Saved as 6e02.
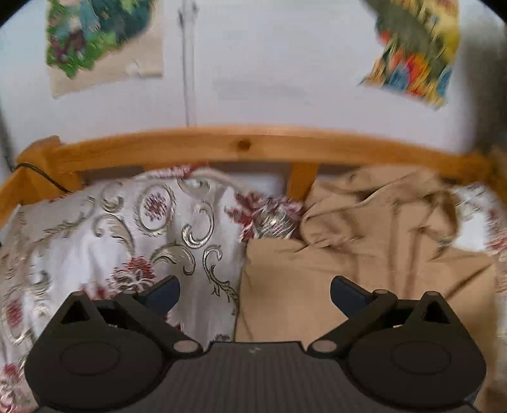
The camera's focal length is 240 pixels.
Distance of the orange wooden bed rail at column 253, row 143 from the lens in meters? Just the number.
0.369

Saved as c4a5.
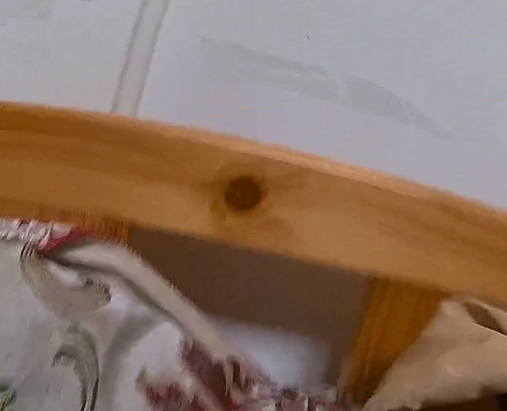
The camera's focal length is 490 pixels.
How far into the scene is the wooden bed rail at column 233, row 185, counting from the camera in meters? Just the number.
0.267

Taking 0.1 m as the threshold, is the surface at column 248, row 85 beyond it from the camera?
Yes

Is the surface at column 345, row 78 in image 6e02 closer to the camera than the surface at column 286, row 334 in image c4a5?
No

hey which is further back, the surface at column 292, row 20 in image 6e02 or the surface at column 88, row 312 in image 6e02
surface at column 292, row 20 in image 6e02

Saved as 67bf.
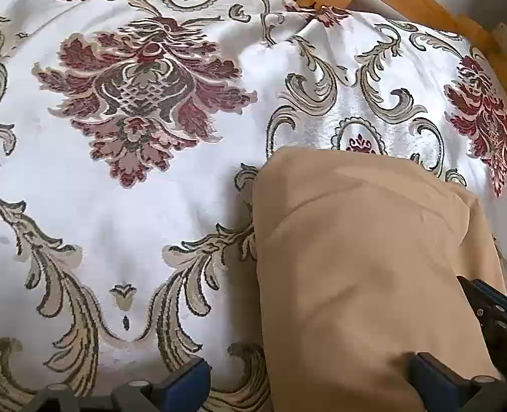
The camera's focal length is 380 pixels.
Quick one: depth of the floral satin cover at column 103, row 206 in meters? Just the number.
0.210

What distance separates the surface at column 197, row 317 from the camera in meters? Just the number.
0.189

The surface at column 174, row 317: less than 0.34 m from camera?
Yes

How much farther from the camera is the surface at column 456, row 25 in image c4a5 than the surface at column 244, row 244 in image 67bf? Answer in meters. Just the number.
0.084

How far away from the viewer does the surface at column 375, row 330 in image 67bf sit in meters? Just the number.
0.131

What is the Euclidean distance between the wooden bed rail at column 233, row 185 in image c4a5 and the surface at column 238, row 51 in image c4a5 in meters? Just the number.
0.114

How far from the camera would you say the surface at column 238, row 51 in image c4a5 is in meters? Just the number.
0.328

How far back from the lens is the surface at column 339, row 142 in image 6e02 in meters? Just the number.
0.368

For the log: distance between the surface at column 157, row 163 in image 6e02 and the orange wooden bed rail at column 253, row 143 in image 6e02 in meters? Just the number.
0.166

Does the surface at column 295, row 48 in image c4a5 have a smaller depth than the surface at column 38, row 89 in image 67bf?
No

